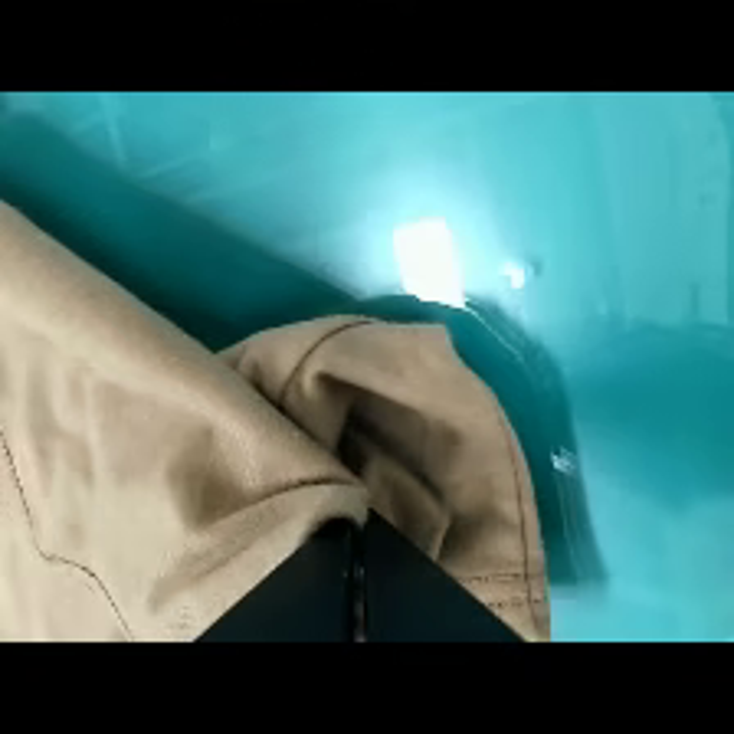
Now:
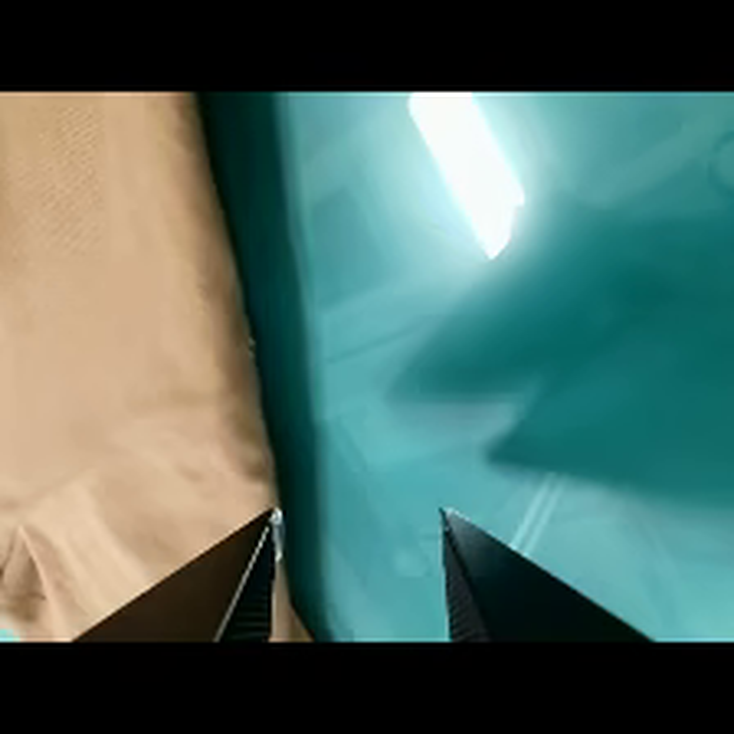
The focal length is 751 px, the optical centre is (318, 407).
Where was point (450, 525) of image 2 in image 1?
on the gripper
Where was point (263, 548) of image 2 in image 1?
on the gripper
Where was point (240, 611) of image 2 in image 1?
on the gripper
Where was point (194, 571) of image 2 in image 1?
on the gripper
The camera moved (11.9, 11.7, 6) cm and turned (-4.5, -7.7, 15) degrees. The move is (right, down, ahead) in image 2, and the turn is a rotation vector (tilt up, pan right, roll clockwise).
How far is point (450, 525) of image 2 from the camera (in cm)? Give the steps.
In image 1: it moves with the camera, so can't triangulate
Depth: about 15.5 cm
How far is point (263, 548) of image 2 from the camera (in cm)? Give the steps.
In image 1: it moves with the camera, so can't triangulate
Depth: about 14.8 cm
